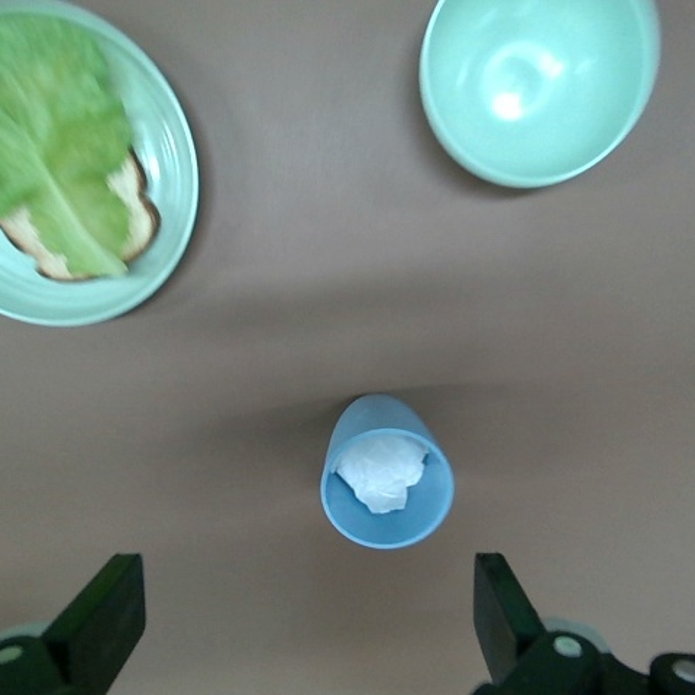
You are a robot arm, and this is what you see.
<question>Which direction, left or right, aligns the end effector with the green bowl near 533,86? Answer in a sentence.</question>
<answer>With respect to the fingers, the green bowl near 533,86 is located on the right.</answer>
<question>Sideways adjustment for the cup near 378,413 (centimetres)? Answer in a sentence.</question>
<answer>Relative to the jaws, the side-to-side position of the cup near 378,413 is 3.1 centimetres to the right.</answer>
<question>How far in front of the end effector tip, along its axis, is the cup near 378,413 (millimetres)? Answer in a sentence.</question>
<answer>For the fingertips to be even with the cup near 378,413, the arm must advance 203 millimetres.</answer>
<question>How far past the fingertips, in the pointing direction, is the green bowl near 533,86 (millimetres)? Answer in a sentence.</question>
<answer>Along the gripper's pointing direction, the green bowl near 533,86 lies ahead of the fingertips by 221 millimetres.</answer>
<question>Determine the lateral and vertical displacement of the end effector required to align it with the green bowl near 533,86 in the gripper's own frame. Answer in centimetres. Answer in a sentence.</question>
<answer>To center the green bowl near 533,86 on the tool axis, the gripper moves 13.3 centimetres to the right and 21.9 centimetres up.</answer>
